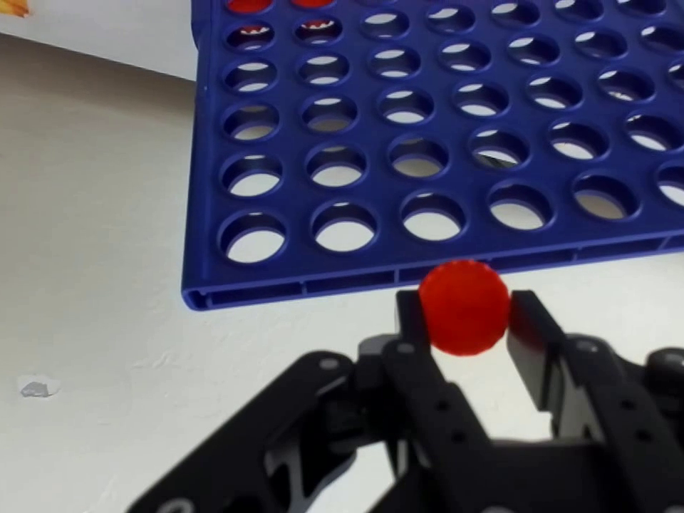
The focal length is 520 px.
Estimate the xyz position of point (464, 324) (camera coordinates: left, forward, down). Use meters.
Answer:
(-0.038, 0.158, 0.021)

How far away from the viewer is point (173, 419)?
31.8cm

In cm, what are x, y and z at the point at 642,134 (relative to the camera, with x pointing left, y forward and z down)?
(-13.3, 22.4, -5.4)

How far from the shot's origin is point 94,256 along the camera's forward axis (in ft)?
1.160

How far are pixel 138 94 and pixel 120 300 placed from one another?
18.0 centimetres

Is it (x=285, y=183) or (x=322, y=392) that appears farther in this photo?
(x=285, y=183)

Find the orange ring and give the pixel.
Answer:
[464,313]

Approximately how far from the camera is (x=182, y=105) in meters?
0.435

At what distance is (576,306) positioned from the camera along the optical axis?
540 millimetres

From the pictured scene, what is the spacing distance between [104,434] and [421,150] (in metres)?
0.235

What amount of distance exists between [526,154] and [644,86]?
0.078 metres

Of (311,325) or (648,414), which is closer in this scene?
(648,414)

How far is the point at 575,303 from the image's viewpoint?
0.542 metres

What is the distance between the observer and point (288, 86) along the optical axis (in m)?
0.238

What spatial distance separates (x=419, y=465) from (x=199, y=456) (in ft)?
0.125

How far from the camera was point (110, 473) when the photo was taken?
0.292 metres

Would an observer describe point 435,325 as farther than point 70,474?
No

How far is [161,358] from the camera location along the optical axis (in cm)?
33.4

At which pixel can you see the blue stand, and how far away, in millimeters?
(459, 152), 215 millimeters
